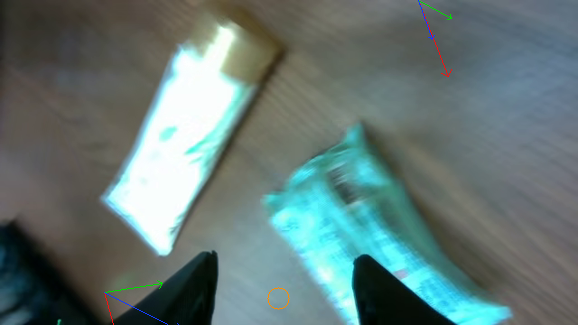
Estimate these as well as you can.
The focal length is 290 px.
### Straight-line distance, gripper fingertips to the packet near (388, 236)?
Around 3.4 inches to the packet near (388, 236).

